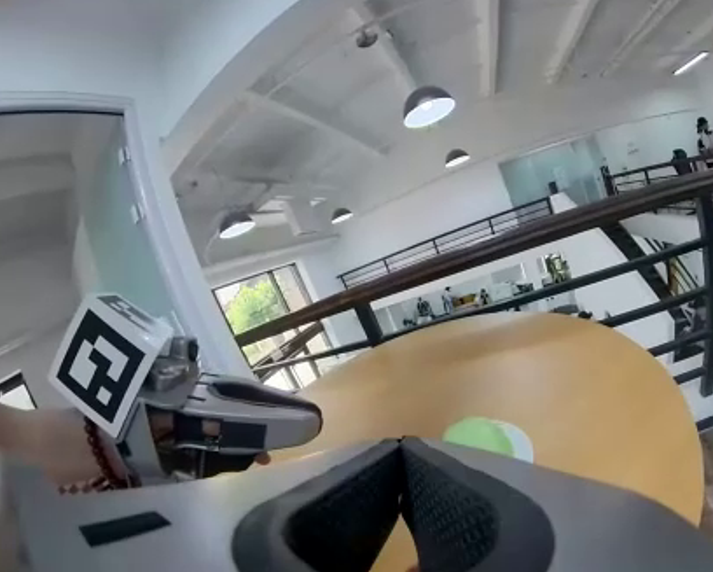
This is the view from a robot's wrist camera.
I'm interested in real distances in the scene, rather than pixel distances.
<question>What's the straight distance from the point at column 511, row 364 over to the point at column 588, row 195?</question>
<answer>7.44 meters.</answer>
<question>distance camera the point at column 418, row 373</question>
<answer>0.65 meters.</answer>
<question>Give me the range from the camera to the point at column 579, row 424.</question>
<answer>0.26 meters.</answer>
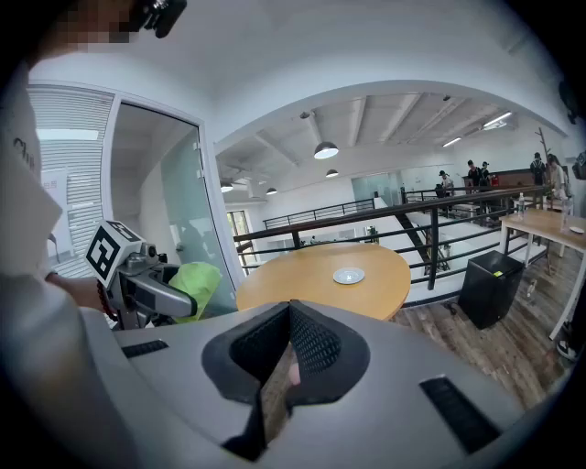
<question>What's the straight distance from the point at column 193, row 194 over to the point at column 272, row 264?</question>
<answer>1.16 meters.</answer>
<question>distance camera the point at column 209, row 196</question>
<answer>1.28 meters.</answer>
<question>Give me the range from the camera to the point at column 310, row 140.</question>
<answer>4.68 meters.</answer>
